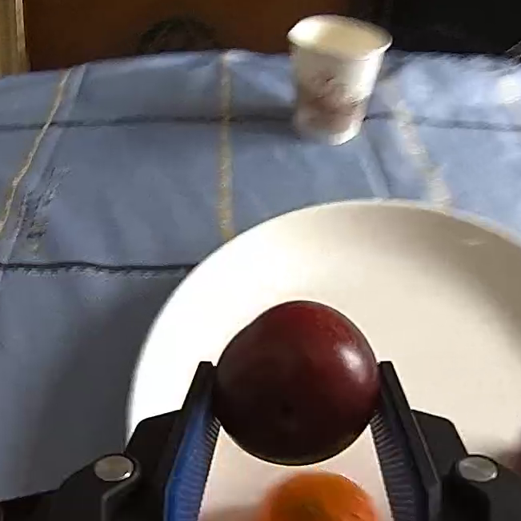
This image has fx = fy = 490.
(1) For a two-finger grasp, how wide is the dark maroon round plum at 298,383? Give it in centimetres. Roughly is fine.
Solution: 4 centimetres.
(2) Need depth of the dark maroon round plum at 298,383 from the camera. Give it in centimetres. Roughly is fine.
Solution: 10 centimetres.
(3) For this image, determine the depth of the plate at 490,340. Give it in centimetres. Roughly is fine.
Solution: 26 centimetres.
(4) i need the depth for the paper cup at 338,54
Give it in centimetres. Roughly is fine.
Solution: 33 centimetres.
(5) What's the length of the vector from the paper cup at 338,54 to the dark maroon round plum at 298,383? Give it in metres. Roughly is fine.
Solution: 0.29 metres.
